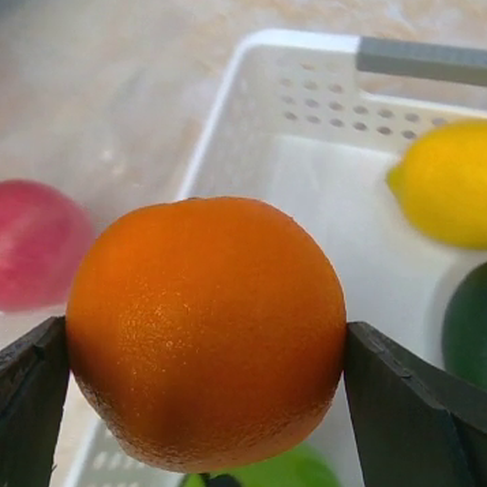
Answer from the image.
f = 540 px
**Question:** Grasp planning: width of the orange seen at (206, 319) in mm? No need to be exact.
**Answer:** roughly 68 millimeters

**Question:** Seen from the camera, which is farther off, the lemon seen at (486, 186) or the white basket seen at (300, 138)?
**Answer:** the white basket

